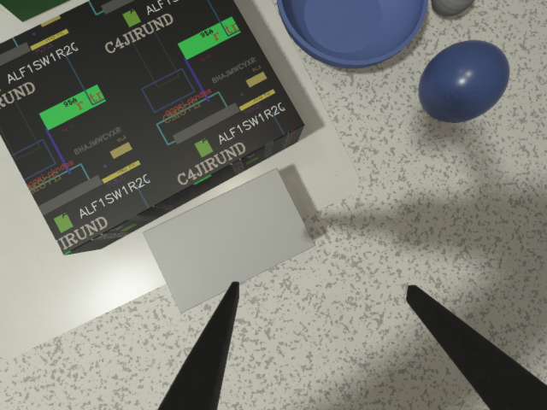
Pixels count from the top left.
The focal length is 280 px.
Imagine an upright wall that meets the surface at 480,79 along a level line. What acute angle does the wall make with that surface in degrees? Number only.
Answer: 66
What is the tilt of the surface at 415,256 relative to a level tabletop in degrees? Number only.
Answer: 0
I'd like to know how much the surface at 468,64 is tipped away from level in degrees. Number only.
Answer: 25
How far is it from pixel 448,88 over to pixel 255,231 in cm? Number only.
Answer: 20
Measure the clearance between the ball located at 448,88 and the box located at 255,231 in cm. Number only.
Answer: 15
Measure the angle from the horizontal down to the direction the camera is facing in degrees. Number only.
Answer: 86
